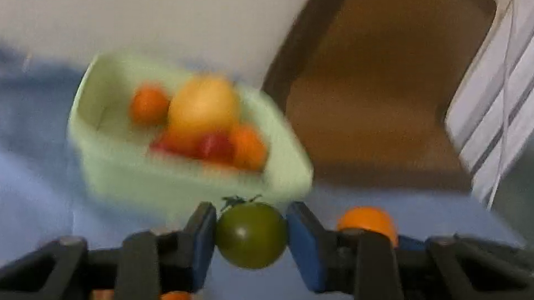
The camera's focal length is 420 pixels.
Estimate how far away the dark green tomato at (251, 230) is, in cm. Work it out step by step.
True size ≈ 2.6 cm
Endpoints: (251, 201), (251, 269)
Size in the image = 269 − 201 = 68 px
Distance = focal length × true size ÷ size in the image = 420 × 2.6 ÷ 68 = 16.1 cm
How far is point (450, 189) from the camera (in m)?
0.540
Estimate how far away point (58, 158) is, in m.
0.284
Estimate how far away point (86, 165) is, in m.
0.250
